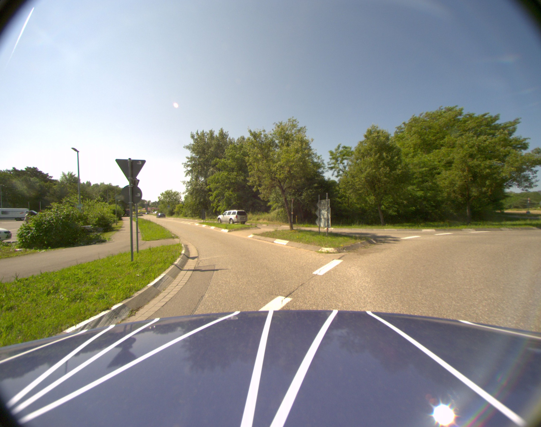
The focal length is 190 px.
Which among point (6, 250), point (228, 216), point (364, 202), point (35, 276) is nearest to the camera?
point (35, 276)

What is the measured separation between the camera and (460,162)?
48.8 ft

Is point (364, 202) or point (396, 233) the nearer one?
point (396, 233)

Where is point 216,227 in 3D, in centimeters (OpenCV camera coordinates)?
(-514, 112, 1791)

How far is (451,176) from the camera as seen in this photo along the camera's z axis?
1494cm

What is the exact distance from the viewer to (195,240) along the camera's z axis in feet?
39.2

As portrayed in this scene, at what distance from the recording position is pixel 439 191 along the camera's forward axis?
1565cm

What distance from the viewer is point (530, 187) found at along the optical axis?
13.5 metres

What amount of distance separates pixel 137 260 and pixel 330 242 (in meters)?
7.67

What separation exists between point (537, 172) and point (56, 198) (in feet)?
339

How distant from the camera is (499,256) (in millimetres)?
6289

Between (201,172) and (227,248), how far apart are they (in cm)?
3678

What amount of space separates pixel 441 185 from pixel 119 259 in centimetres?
2131

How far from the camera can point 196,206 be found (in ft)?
145

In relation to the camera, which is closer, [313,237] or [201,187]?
[313,237]

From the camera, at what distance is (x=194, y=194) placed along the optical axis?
40486 mm

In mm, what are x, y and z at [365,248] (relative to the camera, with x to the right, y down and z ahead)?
(4009, 1401, 8144)

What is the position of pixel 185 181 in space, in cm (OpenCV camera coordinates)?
(-1774, -708, 3914)

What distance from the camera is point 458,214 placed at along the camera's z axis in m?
20.0

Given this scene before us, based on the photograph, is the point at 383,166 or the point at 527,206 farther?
the point at 527,206

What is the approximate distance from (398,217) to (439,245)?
1386 centimetres

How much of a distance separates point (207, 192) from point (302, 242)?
3530 cm

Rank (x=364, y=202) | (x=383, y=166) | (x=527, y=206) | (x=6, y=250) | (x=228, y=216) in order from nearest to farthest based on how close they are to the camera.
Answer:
(x=6, y=250) < (x=383, y=166) < (x=364, y=202) < (x=228, y=216) < (x=527, y=206)
